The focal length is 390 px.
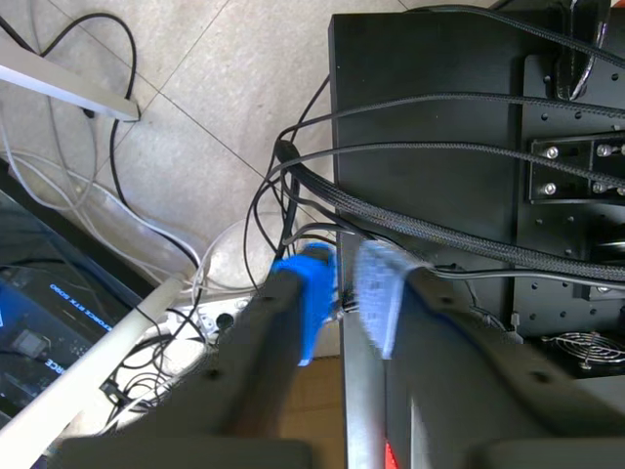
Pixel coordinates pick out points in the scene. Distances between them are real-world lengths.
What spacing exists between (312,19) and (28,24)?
0.55 metres

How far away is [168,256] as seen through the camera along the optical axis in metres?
0.85

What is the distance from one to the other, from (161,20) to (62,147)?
1.081ft

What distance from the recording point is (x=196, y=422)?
0.05m

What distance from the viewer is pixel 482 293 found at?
1.202ft

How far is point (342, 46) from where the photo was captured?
315 millimetres

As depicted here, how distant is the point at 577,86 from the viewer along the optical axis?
0.31 meters

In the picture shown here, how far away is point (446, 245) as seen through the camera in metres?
0.32

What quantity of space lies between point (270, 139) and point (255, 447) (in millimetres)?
813

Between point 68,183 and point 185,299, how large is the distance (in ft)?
1.13

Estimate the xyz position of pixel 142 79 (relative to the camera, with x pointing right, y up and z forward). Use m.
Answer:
(-0.352, 0.331, 0.774)

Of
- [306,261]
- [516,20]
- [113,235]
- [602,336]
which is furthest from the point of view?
[113,235]

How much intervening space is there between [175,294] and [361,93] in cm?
61.7

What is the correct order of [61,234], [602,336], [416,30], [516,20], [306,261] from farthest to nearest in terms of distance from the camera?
[61,234]
[602,336]
[416,30]
[516,20]
[306,261]

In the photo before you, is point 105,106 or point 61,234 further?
point 61,234

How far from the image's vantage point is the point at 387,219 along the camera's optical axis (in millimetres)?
314

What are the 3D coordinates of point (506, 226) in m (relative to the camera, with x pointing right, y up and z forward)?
(0.177, 0.015, 0.354)

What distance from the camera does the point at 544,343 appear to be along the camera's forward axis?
1.223ft

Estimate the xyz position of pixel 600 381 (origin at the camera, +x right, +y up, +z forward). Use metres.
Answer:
(0.265, -0.130, 0.354)

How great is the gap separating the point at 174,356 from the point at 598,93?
0.87 m

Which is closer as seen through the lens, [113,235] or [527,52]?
[527,52]

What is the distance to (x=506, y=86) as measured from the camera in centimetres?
32.8

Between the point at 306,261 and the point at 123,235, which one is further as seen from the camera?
the point at 123,235
